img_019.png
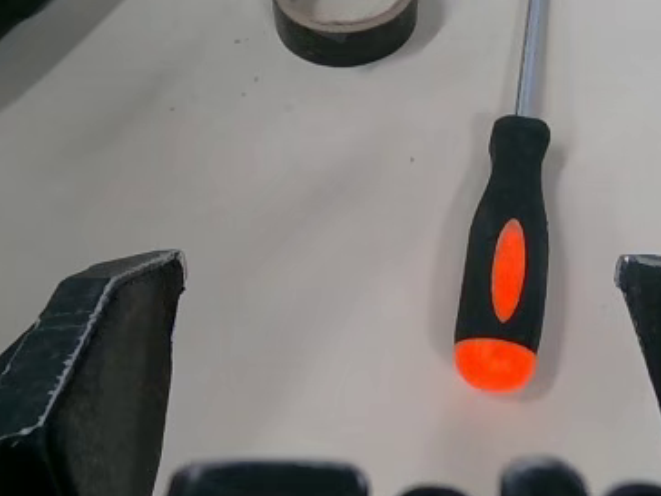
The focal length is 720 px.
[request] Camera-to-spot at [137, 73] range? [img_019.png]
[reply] Along the camera's viewing axis, the spot at [137, 73] is 0.246m out.
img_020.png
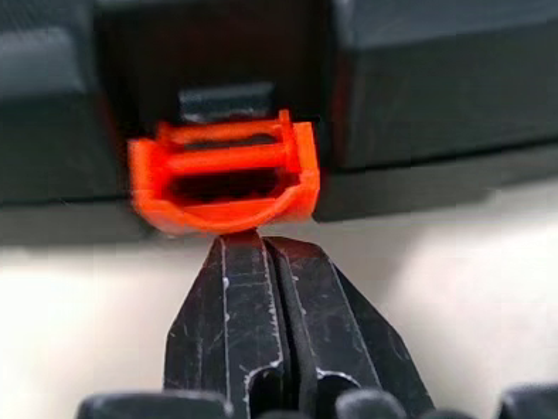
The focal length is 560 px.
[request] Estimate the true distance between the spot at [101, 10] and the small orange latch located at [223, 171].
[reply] The 3D distance between the spot at [101, 10] and the small orange latch located at [223, 171] comes to 0.027m.
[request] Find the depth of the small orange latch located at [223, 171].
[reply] Relative to the camera, the small orange latch located at [223, 171] sits at a depth of 0.082m.
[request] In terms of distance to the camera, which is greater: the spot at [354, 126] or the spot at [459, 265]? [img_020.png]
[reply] As for the spot at [354, 126] and the spot at [459, 265], the farther away is the spot at [459, 265].
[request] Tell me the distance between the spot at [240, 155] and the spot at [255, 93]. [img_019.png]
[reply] A string stretched from the spot at [240, 155] to the spot at [255, 93] would measure 0.025m.
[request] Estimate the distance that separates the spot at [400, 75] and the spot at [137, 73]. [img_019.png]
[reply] The real-world distance between the spot at [400, 75] and the spot at [137, 73] is approximately 0.089m.
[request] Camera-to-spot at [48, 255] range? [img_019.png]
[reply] The distance from the camera to the spot at [48, 255] comes out to 0.220m.
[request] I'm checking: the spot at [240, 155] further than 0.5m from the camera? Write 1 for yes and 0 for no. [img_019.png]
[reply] 0
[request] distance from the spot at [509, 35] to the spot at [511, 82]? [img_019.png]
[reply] Between the spot at [509, 35] and the spot at [511, 82], the distance is 0.020m.
